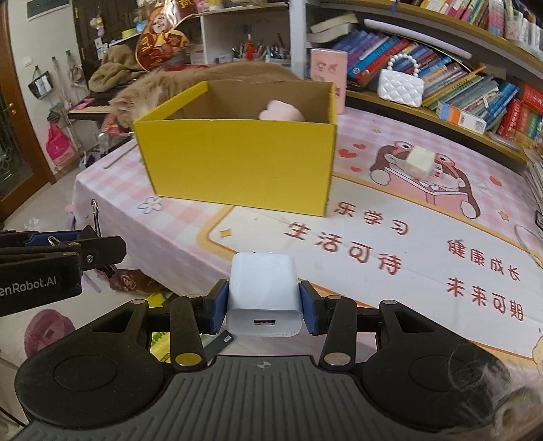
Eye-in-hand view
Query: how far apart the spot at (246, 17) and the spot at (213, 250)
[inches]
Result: The spot at (246, 17) and the spot at (213, 250) sit about 42.7 inches from each other.
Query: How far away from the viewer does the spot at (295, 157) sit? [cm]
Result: Relative to the camera, the spot at (295, 157) sits at a depth of 25.3 centimeters.
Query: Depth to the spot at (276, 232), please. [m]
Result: From the lens, the spot at (276, 232) is about 0.288 meters away.
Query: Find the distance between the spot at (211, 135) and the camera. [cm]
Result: Relative to the camera, the spot at (211, 135) sits at a depth of 25.7 centimeters.
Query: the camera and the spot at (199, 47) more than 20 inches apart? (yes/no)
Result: Yes.
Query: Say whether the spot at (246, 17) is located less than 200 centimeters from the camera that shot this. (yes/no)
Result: Yes.
